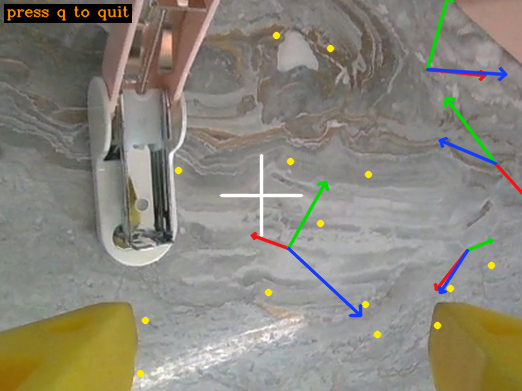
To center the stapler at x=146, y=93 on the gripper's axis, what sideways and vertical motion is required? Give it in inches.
Left: 1.8in, up: 0.6in

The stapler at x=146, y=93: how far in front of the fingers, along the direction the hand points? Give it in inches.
Approx. 3.4in

